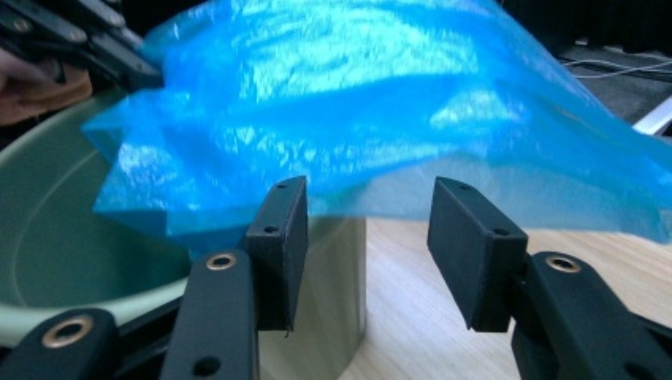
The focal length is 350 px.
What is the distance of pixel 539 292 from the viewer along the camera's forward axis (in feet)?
0.208

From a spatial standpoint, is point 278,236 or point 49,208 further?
point 49,208

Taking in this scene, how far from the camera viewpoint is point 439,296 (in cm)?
30.2

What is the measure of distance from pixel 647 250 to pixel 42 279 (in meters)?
0.448

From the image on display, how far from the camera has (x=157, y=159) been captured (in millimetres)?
163

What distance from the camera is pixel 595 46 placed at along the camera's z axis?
182.0 cm

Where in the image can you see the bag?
[357, 111]

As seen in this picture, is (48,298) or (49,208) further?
(49,208)

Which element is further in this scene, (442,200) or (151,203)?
(151,203)

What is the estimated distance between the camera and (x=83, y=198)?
0.759 feet

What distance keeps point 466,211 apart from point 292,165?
0.083m

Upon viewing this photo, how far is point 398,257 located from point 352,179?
0.216m

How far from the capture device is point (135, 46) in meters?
0.210

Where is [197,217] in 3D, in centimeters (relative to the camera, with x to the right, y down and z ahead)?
(-5.9, 1.2, 14.6)

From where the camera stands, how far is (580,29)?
182.1cm

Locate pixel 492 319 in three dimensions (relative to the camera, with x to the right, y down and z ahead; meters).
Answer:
(0.036, 0.029, 0.078)

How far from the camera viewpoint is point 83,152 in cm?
23.6

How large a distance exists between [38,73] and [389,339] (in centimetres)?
31.3
